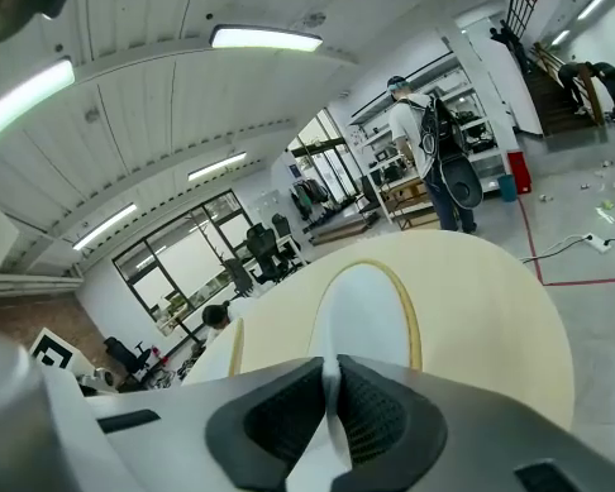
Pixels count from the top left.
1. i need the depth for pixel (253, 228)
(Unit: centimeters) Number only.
269.7
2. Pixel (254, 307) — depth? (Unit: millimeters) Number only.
799
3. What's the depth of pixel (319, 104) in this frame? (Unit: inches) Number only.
137.8
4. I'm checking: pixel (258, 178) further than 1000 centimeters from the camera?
No.
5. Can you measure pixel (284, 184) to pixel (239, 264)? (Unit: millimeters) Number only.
3928
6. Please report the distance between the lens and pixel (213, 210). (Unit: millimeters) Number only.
4893
